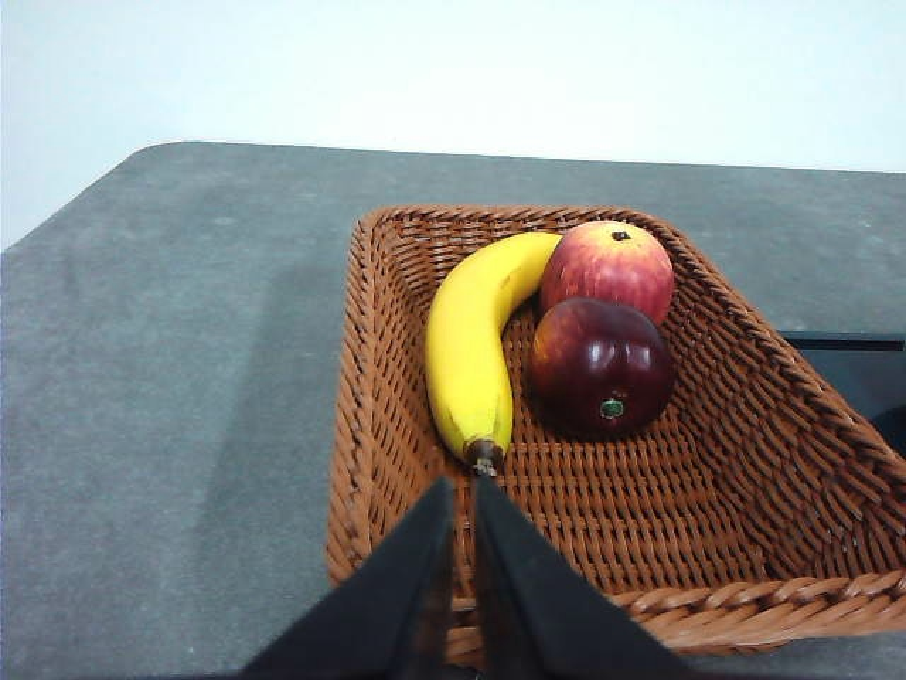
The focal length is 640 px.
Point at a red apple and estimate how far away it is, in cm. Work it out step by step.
Pixel: (608, 271)
Endpoints: (548, 262), (674, 277)
Span in pixels = sqrt((674 - 548)**2 + (277 - 262)**2) = 127 px
Actual span ~ 6.6 cm
Depth = focal length * actual span / span in pixels = 640 * 6.6 / 127 = 33.3 cm
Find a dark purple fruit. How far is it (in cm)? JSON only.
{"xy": [599, 364], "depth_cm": 27.4}
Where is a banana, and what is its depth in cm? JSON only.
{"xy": [470, 342], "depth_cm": 29.5}
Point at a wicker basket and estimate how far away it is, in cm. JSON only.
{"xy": [708, 468], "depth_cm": 29.0}
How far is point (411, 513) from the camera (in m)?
0.105
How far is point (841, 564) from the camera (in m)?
0.221
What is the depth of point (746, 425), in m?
0.279
